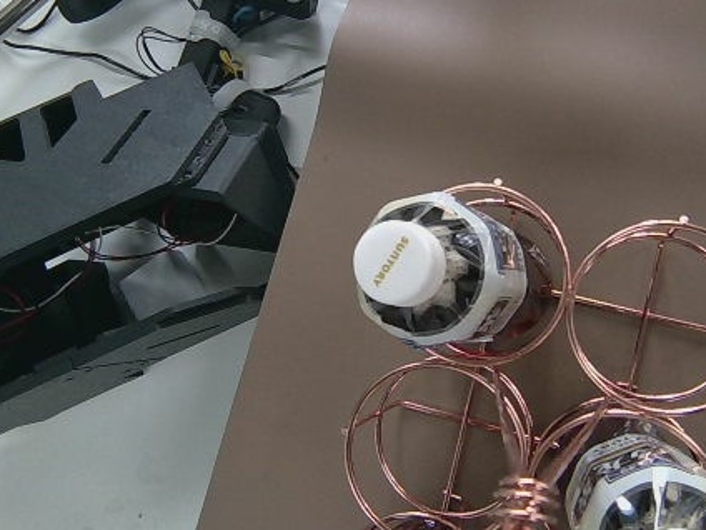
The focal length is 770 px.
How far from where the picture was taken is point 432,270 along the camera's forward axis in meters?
0.27

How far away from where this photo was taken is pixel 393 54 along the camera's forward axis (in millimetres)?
498

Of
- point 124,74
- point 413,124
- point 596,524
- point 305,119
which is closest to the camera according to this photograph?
point 596,524

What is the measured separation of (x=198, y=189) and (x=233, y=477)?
18.6 cm

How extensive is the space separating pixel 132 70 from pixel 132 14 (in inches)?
2.04

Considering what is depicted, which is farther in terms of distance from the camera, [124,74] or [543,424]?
[124,74]

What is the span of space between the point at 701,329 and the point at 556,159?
0.427 feet

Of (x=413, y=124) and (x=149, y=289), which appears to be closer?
(x=413, y=124)

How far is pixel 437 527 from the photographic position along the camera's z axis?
45.7 centimetres

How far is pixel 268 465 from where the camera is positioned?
1.649 ft

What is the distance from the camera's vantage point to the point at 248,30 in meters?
0.64

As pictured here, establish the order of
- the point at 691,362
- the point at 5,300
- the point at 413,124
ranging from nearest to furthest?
the point at 691,362
the point at 413,124
the point at 5,300

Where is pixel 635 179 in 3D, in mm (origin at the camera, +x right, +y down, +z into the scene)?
(169, -51, 455)

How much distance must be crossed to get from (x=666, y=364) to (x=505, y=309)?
6.59 inches

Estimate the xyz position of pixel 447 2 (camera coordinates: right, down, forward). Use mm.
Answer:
(61, -170, 492)

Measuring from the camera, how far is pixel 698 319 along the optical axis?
44.2 cm

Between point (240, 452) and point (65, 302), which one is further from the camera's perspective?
point (65, 302)

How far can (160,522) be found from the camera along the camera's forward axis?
2.067 feet

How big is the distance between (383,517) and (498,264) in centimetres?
24.0

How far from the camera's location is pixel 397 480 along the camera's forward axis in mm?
482

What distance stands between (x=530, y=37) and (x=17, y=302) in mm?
399

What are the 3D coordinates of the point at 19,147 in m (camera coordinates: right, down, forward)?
(-0.234, -0.083, 0.553)

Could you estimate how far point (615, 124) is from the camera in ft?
1.51
